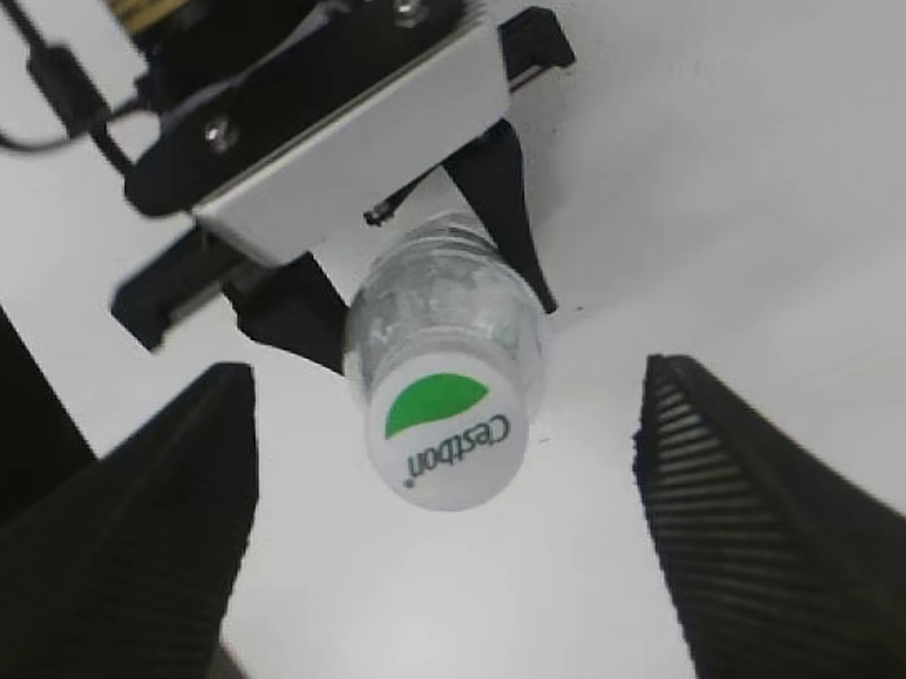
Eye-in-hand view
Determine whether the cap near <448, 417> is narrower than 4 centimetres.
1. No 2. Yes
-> 2.
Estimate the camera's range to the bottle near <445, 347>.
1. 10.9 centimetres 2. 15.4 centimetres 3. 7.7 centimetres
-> 2.
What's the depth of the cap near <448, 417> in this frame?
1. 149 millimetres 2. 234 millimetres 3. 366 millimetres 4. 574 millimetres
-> 1.
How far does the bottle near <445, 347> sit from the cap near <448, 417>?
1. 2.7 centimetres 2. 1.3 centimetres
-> 2.
